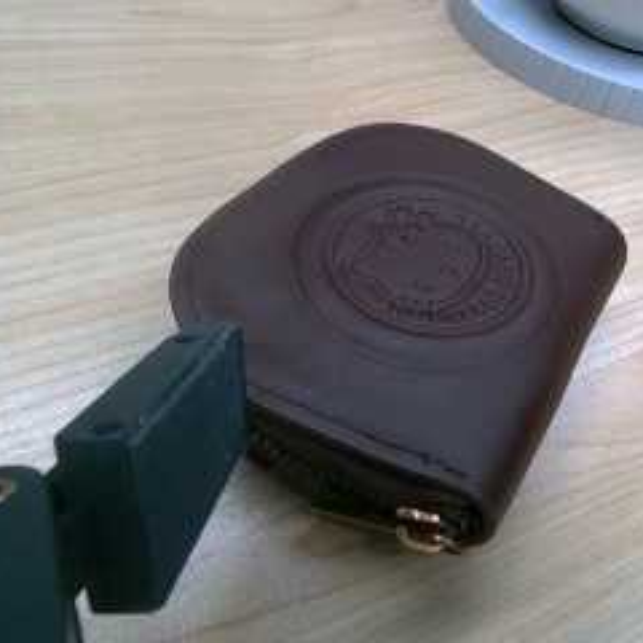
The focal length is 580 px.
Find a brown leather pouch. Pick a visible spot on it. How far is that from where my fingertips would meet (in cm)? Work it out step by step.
Where the fingertips would meet: pixel (457, 360), depth ≈ 11.4 cm
Brown leather pouch: pixel (408, 271), depth ≈ 13.1 cm
Ahead = object depth - fingertip depth = 13.1 - 11.4 = 1.7 cm
Right of the fingertips ≈ -0.9 cm
Down from the fingertips ≈ -1.9 cm
Straight-line distance = sqrt(ahead^2 + right^2 + down^2) = sqrt(1.7^2 + (-0.9)^2 + (-1.9)^2) = 2.7 cm
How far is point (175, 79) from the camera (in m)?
0.210
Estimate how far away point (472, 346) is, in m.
0.122
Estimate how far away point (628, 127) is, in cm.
24.7
